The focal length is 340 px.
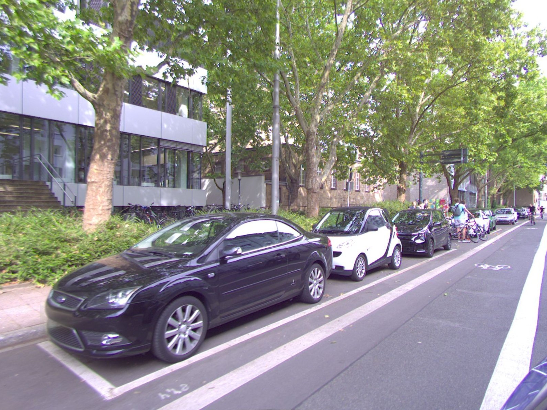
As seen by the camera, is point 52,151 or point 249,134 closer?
point 52,151

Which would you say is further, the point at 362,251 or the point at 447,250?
the point at 447,250

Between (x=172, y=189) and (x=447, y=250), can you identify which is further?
(x=172, y=189)

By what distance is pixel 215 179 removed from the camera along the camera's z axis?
123ft

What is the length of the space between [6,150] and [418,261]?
25997mm

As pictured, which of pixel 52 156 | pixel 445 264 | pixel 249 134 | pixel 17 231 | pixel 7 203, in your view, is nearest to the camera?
pixel 17 231

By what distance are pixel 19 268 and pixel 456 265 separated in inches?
370

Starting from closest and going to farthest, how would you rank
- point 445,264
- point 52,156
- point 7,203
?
point 445,264 → point 7,203 → point 52,156

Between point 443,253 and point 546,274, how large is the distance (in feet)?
11.6

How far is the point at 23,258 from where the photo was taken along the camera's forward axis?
5663 mm

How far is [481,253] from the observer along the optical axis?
11143mm

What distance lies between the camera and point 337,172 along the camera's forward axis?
39.7 m

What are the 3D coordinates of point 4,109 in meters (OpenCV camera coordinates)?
(-12.49, -4.25, 15.62)

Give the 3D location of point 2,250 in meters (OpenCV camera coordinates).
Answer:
(-4.60, 0.75, 5.74)

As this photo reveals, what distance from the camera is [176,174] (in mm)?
23786

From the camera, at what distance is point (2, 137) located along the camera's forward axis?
2237cm

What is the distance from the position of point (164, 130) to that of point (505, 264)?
19.7m

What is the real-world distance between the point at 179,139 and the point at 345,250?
18510mm

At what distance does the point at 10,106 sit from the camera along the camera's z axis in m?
15.8

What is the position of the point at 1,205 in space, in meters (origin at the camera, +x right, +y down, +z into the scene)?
(-8.72, 0.00, 10.80)

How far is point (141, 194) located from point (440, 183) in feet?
153

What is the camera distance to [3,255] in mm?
5419

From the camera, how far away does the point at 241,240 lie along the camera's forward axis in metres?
6.01
